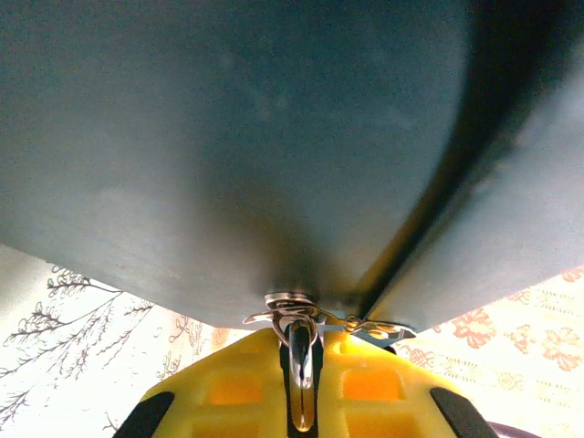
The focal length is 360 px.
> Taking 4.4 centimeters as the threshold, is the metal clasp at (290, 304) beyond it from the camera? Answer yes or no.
Yes.
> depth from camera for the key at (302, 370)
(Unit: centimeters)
7.1 centimeters.
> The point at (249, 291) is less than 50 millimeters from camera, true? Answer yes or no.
No.
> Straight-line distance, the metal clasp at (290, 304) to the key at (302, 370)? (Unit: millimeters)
14 millimeters.
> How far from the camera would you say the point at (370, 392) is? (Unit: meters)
0.073 meters.
